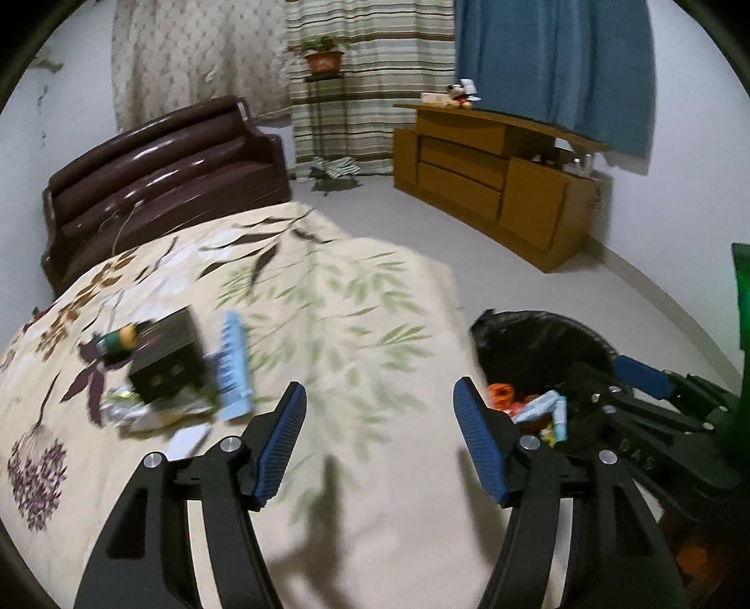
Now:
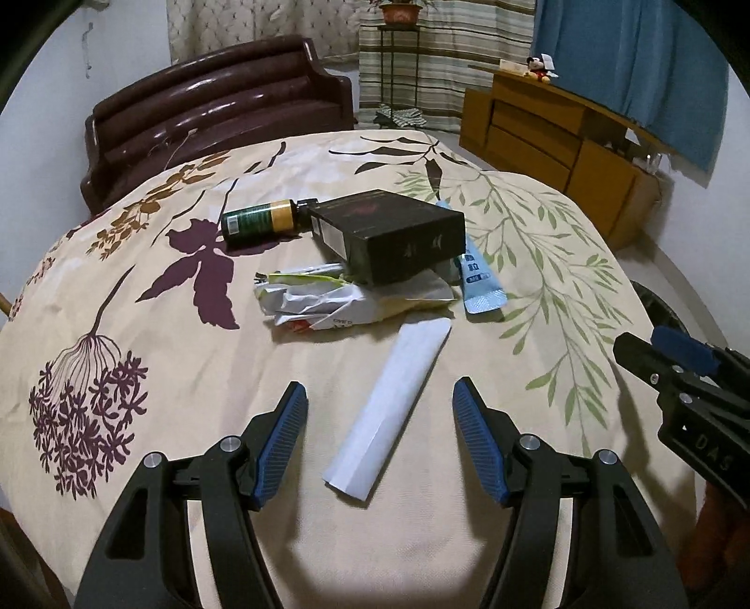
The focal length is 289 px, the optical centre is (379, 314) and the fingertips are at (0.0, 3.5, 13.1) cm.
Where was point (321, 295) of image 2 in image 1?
[129, 409]
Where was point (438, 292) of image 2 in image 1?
[195, 404]
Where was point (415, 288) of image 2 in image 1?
[179, 403]
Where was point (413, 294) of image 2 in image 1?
[177, 408]
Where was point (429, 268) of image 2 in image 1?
[185, 387]
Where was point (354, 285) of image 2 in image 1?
[144, 402]
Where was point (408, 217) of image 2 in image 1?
[160, 351]
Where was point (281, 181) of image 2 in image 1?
[146, 295]
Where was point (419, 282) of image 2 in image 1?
[181, 398]
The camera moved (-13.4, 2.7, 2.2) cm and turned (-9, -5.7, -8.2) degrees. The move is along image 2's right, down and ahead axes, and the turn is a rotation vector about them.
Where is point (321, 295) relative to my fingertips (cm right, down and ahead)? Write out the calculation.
In image 1: (129, 409)
Lens distortion: too large to triangulate
Depth ≈ 13.2 cm
Right of the camera = (x - centre x) × depth / focal length = (321 - 379) × 13.2 / 289 = -2.6 cm
Down from the camera = (y - centre y) × depth / focal length = (295 - 314) × 13.2 / 289 = -0.9 cm
Offset = (right, down, depth) - fingertips = (-2.6, -0.9, 13.2) - (0.0, 3.5, 13.1) = (-2.6, -4.4, 0.1) cm
Between the fingers? no
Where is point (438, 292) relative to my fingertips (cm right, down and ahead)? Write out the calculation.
In image 1: (195, 404)
Lens distortion: too large to triangulate
Depth ≈ 13.9 cm
Right of the camera = (x - centre x) × depth / focal length = (438 - 379) × 13.9 / 289 = 2.8 cm
Down from the camera = (y - centre y) × depth / focal length = (292 - 314) × 13.9 / 289 = -1.1 cm
Offset = (right, down, depth) - fingertips = (2.8, -1.1, 13.9) - (0.0, 3.5, 13.1) = (2.8, -4.6, 0.8) cm
Between the fingers? no
